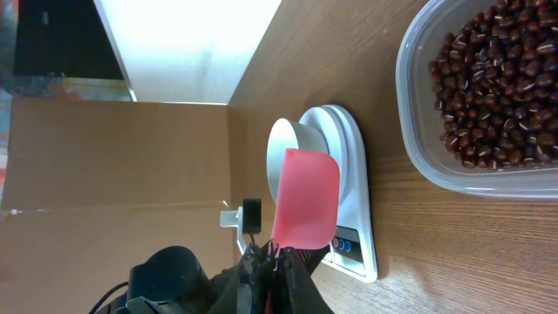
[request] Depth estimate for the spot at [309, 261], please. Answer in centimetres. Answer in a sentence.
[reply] The spot at [309, 261] sits 36.0 cm from the camera.
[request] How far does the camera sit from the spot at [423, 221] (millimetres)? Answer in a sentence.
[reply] The estimated depth of the spot at [423, 221] from the camera is 264 mm.
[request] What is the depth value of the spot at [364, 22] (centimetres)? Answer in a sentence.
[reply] The estimated depth of the spot at [364, 22] from the camera is 34.5 cm.
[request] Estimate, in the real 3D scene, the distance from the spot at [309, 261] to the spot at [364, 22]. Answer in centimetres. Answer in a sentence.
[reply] A string stretched from the spot at [309, 261] to the spot at [364, 22] would measure 30.5 cm.
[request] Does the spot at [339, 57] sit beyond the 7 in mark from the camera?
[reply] yes
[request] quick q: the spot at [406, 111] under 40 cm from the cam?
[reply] yes
